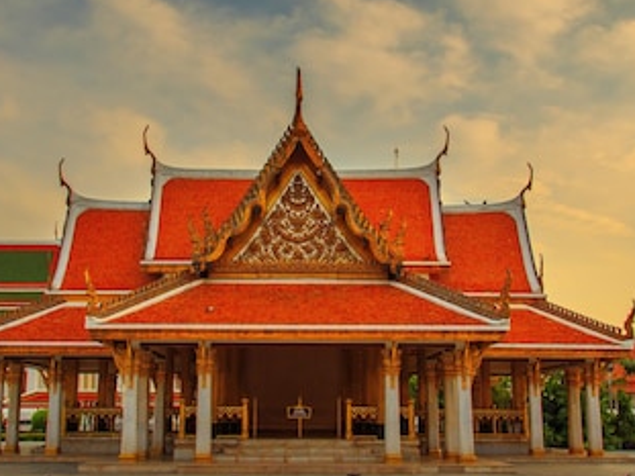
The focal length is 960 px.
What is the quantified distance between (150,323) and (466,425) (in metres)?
7.57

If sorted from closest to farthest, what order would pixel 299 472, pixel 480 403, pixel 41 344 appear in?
pixel 299 472 < pixel 41 344 < pixel 480 403

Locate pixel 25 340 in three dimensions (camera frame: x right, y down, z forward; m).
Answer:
(-7.79, 2.73, 25.50)

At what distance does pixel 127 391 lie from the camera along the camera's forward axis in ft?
72.6

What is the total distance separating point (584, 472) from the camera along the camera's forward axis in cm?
2239

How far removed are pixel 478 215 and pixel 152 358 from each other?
12.3 metres

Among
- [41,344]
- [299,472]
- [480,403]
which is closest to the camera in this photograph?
[299,472]

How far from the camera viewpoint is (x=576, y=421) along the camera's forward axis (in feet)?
88.7

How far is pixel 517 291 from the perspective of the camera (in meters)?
29.1

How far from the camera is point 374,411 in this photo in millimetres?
23926

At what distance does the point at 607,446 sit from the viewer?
37.5m

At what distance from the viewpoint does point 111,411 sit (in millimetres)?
27477

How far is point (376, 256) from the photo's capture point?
23296 millimetres

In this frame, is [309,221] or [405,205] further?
[405,205]

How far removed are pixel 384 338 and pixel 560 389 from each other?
59.4ft

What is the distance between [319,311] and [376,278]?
2.34m

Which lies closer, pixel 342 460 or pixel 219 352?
pixel 342 460

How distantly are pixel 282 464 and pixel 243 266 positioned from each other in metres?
4.87

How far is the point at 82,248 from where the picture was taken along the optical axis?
30.0 meters

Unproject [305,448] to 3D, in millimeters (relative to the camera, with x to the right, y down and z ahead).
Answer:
(-289, 4820, 22226)

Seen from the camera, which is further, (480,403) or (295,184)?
(480,403)

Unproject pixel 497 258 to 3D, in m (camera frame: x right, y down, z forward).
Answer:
(5.60, 0.64, 30.32)

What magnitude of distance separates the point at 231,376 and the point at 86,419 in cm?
1258
